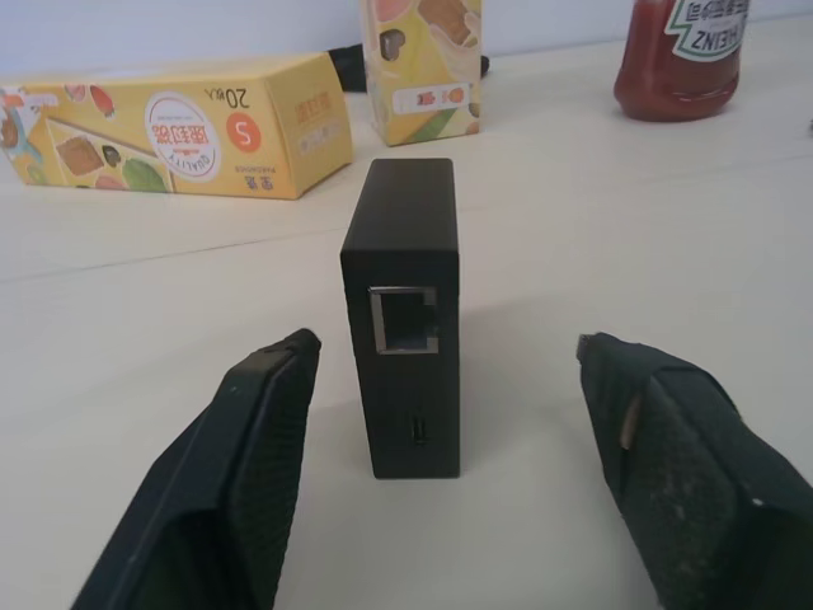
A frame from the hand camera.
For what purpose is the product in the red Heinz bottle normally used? It is normally used as a condiment to flavour food.
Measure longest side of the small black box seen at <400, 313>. The longest side of the small black box seen at <400, 313> is approximately 0.078 meters.
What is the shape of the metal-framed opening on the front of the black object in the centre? Roughly square.
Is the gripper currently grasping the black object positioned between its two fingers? No, it is not.
